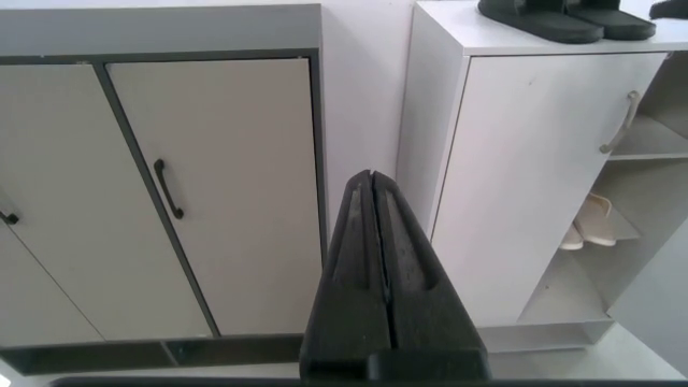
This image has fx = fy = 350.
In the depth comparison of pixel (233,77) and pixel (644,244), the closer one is pixel (233,77).
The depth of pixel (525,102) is 16.6 inches.
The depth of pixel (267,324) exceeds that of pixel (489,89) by 10.2 inches.
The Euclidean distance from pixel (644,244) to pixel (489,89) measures 19.5 inches.
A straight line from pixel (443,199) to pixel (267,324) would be 16.1 inches long.
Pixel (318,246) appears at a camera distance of 21.3 inches.
